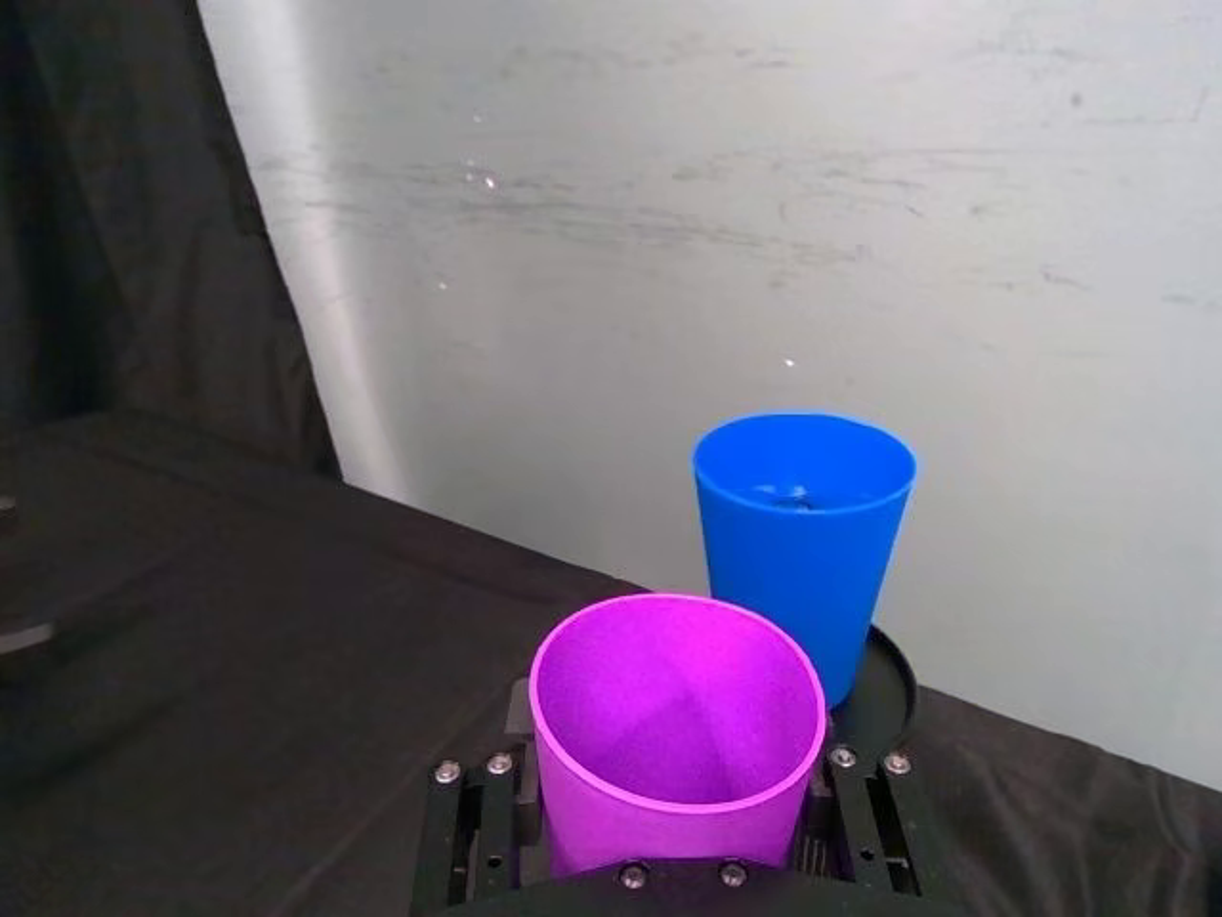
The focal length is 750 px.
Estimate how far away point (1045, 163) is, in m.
0.491
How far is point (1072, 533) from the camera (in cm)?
58.0
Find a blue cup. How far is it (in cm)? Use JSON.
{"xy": [802, 526], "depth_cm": 19.1}
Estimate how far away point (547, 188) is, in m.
0.710
